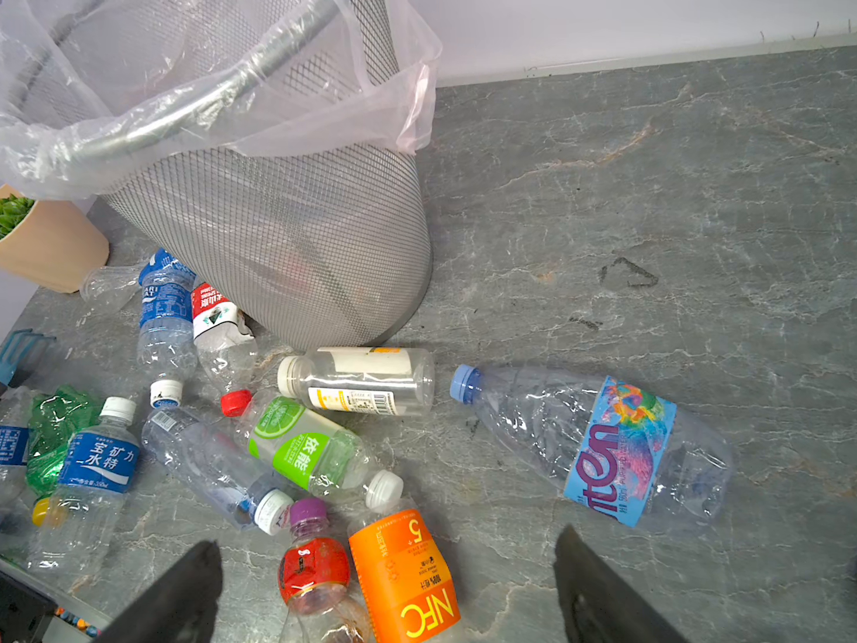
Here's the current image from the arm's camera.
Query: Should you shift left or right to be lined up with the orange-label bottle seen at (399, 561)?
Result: Right
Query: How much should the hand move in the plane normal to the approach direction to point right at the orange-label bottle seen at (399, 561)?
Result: 0.4 in to the right, 6.9 in down
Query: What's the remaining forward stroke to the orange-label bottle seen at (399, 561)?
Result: 4.9 in
